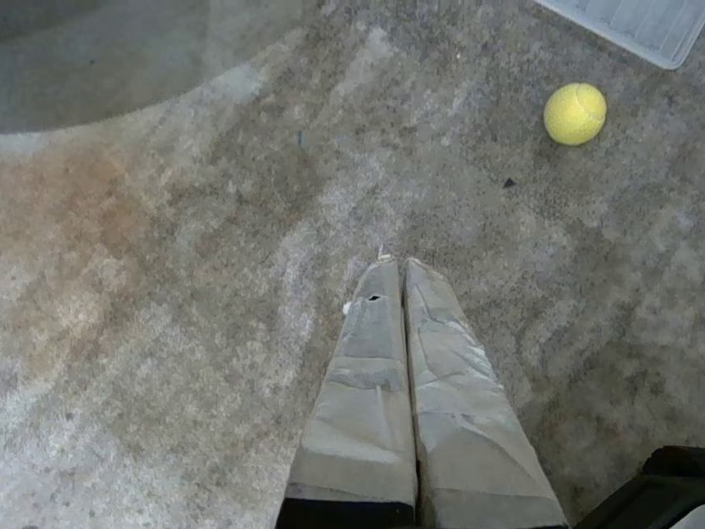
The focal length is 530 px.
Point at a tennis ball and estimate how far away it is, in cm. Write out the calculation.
Pixel: (576, 107)
Opposite edges: (575, 83), (575, 145)
Apparent span = 145 − 83 = 62 px
True span ≈ 6.6 cm
Depth = focal length × true span / apparent span = 530 × 6.6 / 62 = 56.4 cm
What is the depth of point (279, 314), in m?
0.614
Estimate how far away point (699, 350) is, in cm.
60.1
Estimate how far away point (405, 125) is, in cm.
63.2
